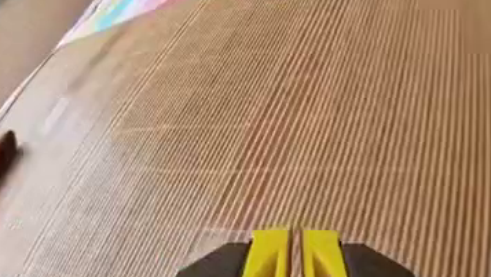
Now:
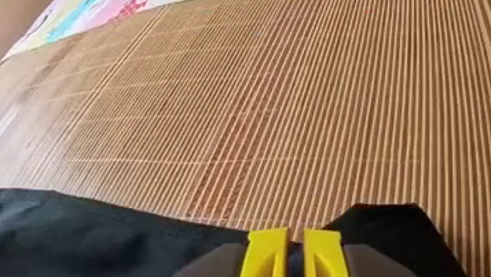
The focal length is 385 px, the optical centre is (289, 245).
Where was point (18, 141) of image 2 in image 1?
[75, 122]
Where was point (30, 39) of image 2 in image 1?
[82, 28]
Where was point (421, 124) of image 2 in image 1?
[449, 90]
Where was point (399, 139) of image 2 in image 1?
[428, 104]
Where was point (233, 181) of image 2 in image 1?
[275, 145]
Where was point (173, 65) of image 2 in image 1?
[221, 45]
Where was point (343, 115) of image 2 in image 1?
[377, 83]
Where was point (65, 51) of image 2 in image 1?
[116, 38]
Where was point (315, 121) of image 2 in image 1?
[352, 90]
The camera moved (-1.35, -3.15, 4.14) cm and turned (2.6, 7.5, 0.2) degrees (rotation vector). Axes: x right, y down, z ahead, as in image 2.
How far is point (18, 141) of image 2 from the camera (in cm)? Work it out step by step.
Match in image 1: (75, 122)
Lens distortion: too large to triangulate
Depth by eye ~ 65.0 cm
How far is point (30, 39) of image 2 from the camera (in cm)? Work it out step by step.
Match in image 1: (82, 28)
Lens distortion: too large to triangulate
Depth by eye ~ 105.5 cm
